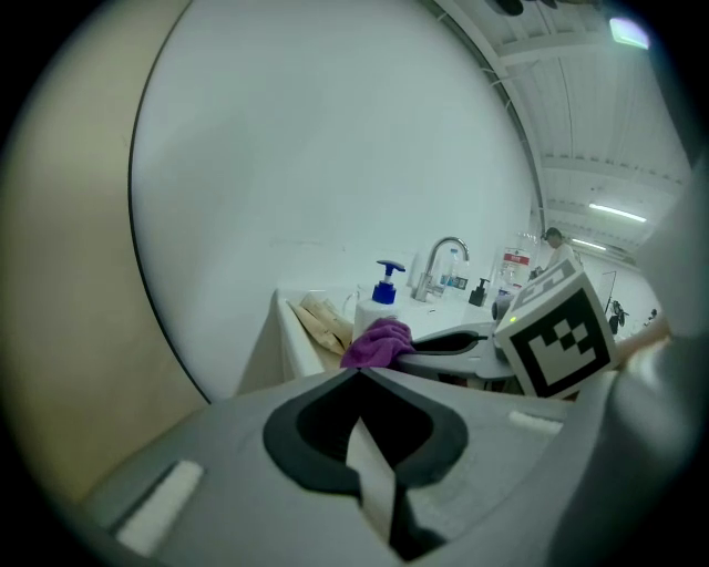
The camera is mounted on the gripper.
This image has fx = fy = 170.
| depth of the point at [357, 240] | 48 cm |
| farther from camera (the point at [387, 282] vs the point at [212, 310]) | The point at [212, 310] |
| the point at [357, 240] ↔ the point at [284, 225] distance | 21 cm |
